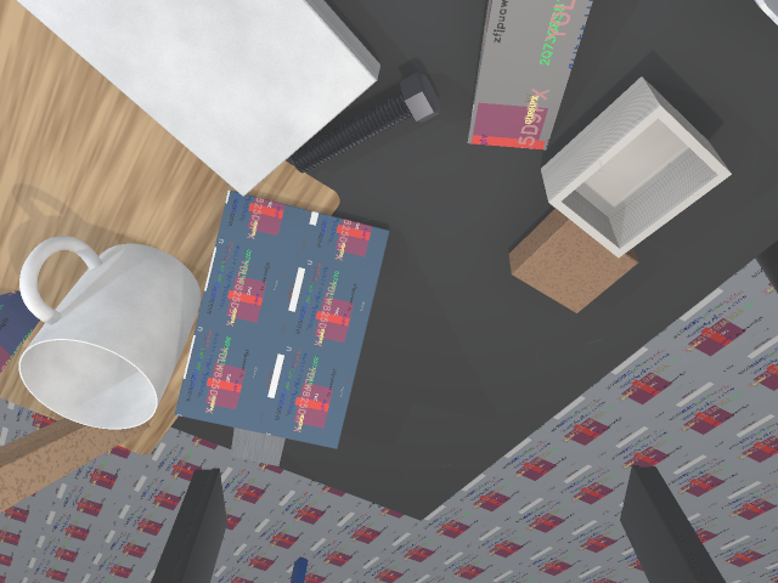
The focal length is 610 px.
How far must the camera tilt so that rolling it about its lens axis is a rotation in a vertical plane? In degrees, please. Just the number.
50
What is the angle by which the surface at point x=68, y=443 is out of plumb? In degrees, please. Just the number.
1
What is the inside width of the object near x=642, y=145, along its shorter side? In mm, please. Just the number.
55
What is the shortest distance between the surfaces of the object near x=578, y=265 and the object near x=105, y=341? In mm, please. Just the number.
245
